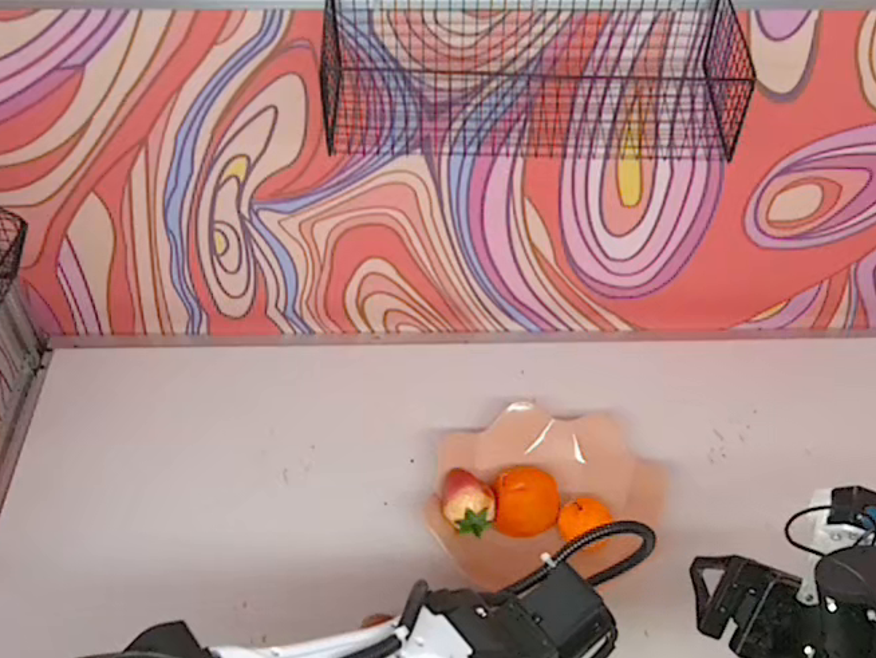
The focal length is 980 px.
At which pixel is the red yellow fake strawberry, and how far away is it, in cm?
(465, 501), 99.0 cm
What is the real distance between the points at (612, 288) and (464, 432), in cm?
29.3
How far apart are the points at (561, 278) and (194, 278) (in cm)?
45.3
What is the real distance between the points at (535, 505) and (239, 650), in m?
0.530
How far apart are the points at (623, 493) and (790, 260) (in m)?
0.389
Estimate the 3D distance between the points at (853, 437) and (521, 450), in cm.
39.5
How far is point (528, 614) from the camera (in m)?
0.701
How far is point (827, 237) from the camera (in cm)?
118.4
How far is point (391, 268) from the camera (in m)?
1.204
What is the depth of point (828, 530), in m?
0.727
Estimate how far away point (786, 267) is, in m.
1.211
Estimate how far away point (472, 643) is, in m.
0.620
